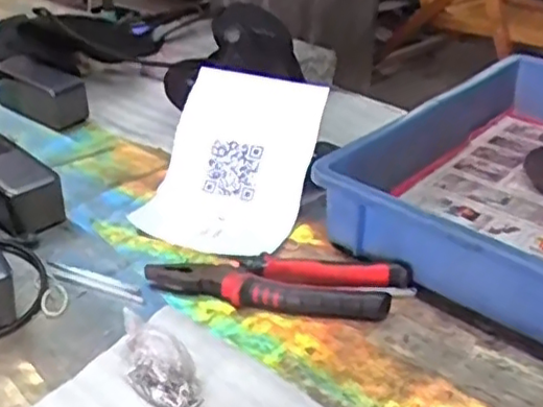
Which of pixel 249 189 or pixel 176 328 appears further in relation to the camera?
pixel 249 189

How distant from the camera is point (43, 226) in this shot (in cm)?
65.3

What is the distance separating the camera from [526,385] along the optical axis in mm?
505

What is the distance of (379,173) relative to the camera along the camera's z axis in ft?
2.418

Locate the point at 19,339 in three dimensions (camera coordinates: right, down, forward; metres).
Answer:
(-0.194, 0.105, 0.530)

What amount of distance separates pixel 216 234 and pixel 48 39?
38.8 centimetres

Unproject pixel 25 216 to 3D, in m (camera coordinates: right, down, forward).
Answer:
(-0.227, 0.012, 0.637)

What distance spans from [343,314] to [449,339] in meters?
0.085

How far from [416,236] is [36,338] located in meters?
0.310

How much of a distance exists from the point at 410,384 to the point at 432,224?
12.2 cm

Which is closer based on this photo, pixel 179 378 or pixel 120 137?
pixel 179 378

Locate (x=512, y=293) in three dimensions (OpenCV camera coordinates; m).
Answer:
(0.181, 0.068, 0.526)

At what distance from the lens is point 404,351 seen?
0.537 metres

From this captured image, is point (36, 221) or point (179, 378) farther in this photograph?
point (36, 221)

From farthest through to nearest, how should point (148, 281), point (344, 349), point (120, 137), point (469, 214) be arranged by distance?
point (120, 137) > point (469, 214) > point (148, 281) > point (344, 349)

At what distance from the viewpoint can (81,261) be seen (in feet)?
2.057

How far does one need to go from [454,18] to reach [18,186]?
2366 mm

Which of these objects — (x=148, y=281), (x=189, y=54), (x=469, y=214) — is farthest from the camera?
(x=189, y=54)

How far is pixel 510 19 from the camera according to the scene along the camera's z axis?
92.65 inches

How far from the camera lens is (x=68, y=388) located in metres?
0.484

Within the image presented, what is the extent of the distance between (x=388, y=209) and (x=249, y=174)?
0.602ft

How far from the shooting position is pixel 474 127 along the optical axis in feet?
2.721

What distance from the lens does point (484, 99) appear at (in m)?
0.825
